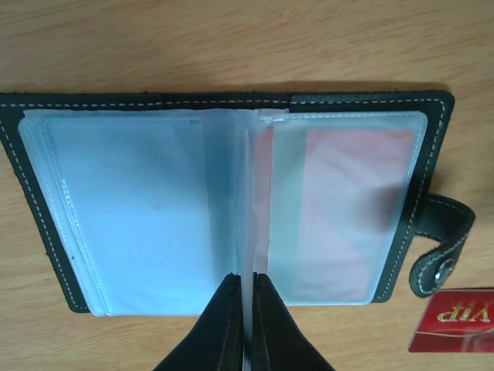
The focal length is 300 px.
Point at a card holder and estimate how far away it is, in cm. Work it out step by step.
Location: (160, 193)
Opposite edges: (29, 205), (456, 202)
Size in the image = √((456 - 29)² + (205 - 202)²) = 427 px
Actual size ≈ 17.0 cm
Depth = focal length · actual size / size in the image = 300 · 17.0 / 427 = 11.9 cm
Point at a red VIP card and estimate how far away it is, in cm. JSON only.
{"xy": [457, 324], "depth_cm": 16.9}
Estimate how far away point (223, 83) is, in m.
0.101
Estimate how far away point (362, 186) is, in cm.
11.6
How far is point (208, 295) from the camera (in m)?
0.140
